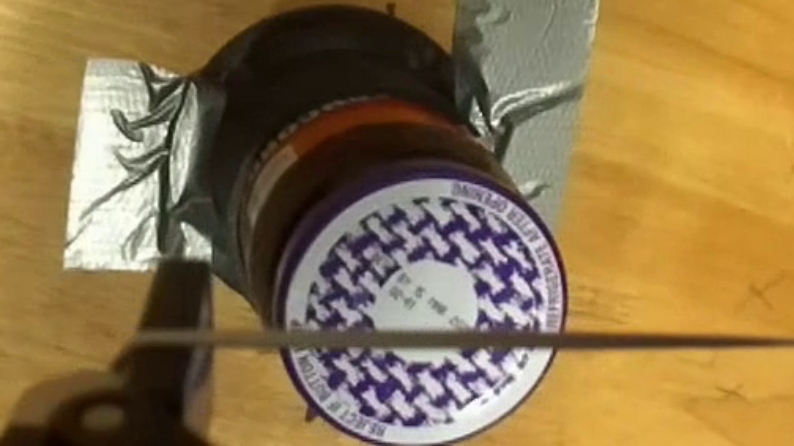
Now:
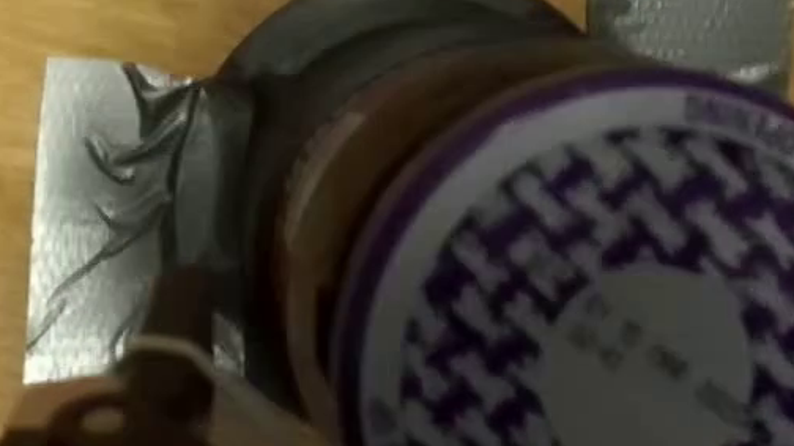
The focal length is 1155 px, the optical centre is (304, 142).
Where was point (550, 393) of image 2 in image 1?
[378, 318]
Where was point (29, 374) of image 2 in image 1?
[66, 263]
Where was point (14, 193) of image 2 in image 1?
[62, 144]
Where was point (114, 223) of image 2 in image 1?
[129, 167]
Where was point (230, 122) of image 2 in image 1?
[210, 104]
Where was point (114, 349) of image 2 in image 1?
[123, 249]
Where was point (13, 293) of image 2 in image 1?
[58, 211]
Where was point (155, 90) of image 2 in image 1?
[160, 81]
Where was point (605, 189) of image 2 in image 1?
[411, 225]
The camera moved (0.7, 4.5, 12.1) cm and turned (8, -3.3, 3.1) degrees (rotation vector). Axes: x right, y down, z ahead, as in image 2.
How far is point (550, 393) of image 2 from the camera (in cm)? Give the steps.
Same point in image 1: (378, 318)
Lens distortion: small
With the camera's turn undone = (378, 318) rotated by (-8, 3.3, -3.1) degrees = (463, 483)
Parallax in y = 483 - 393 = 90 px
Pixels from centre = 483 - 142 = 341 px
Depth = (focal length * move down - pixels from centre * move ahead) / parallax = (1155 * 4.5 - 341 * 12.1) / 90 = (5197.5 - 4126.1) / 90 = 1071.4 / 90 = 11.9 cm
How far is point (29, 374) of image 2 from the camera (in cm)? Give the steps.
Same point in image 1: (66, 263)
Lens distortion: small
With the camera's turn undone = (66, 263) rotated by (-8, 3.3, -3.1) degrees = (141, 439)
Parallax in x = 141 - 29 = 112 px
Pixels from centre = 141 - 304 = -163 px
Depth = (focal length * move right - pixels from centre * move ahead) / parallax = (1155 * 0.7 - (-163) * 12.1) / 112 = (808.5 - (-1972.3)) / 112 = 2780.8 / 112 = 24.8 cm
